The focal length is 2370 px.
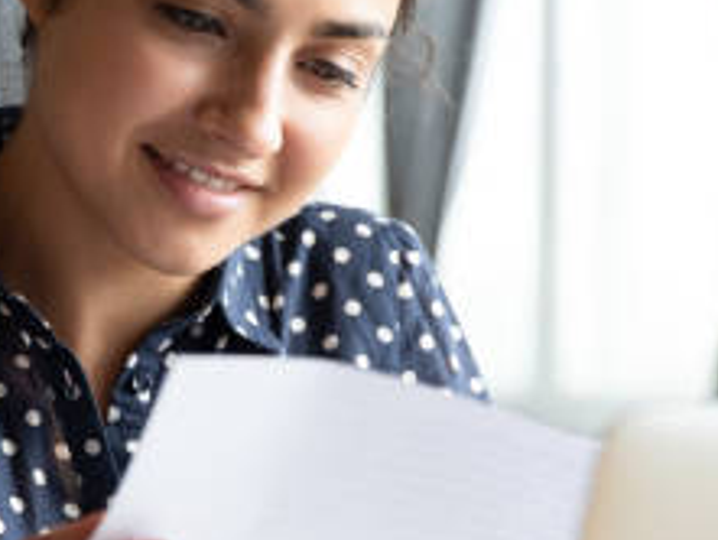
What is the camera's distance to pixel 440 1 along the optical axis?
12.1 feet

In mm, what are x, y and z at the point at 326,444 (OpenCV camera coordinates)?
(-11, 59, 805)

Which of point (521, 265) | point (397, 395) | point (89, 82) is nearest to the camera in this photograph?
point (397, 395)

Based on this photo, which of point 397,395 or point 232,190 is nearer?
point 397,395

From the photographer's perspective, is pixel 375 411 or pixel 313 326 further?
pixel 313 326

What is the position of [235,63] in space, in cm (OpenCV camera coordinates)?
(-6, -10, 118)

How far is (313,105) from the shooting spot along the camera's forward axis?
121 centimetres

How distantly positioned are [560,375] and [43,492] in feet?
9.77

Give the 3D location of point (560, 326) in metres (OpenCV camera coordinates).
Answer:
(0.35, 0.10, 4.19)

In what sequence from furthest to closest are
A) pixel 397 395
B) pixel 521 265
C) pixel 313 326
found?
pixel 521 265 → pixel 313 326 → pixel 397 395

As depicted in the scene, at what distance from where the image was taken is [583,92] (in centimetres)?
411

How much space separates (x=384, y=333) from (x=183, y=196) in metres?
0.27

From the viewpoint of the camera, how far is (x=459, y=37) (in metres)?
3.67

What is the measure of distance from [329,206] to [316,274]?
0.06 metres

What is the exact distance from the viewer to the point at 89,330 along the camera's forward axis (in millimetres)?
1330

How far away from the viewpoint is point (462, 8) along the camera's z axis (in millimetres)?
3664

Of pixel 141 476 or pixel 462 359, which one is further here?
pixel 462 359

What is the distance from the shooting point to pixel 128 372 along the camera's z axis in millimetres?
1311

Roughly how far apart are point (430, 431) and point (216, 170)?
412 millimetres

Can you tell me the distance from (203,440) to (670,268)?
10.6 ft

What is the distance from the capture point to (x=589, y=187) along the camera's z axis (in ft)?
13.5

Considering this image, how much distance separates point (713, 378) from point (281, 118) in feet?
9.20

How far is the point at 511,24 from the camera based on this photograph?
13.7ft
